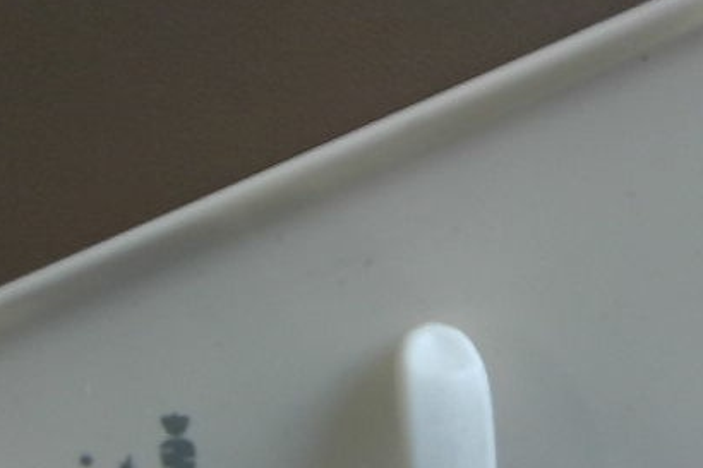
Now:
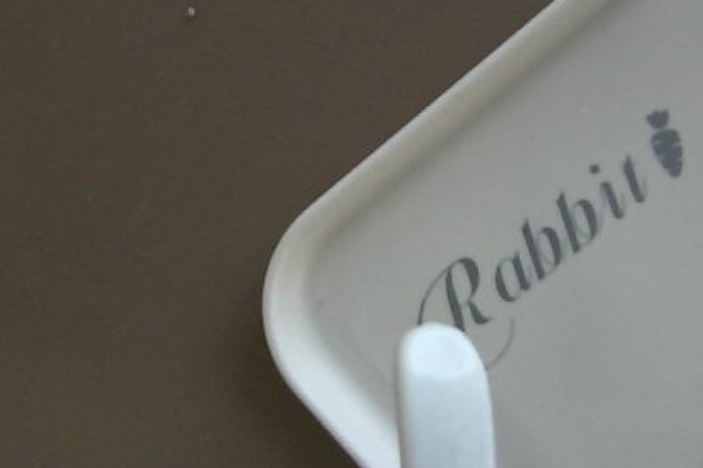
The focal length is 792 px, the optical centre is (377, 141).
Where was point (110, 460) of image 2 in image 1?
out of view
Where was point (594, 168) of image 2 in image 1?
[85, 460]
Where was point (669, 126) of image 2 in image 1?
[186, 435]
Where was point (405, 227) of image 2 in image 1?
out of view
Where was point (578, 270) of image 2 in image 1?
out of view
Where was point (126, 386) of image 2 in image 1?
out of view
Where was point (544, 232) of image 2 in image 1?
out of view
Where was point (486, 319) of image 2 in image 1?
out of view
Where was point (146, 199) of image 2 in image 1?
out of view
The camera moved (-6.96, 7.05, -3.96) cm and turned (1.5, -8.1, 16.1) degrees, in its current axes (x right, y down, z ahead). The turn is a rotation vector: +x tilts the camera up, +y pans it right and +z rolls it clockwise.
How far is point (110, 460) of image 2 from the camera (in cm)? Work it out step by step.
Same point in image 1: out of view, so can't triangulate
Depth ≈ 22.7 cm
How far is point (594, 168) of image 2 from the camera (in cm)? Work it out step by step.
Same point in image 1: (85, 460)
Lens distortion: small
Corrected for the turn = (85, 460) rotated by (-1.5, 8.1, -16.1) degrees = (302, 525)
Disparity in y = 525 - 168 = 357 px
Pixels from centre = 525 - 141 = 384 px
Depth = (focal length * move down - pixels from centre * move ahead) / disparity = (792 * 7.05 - 384 * (-3.96)) / 357 = (5583.6 - (-1520.64)) / 357 = 7104.24 / 357 = 19.9 cm
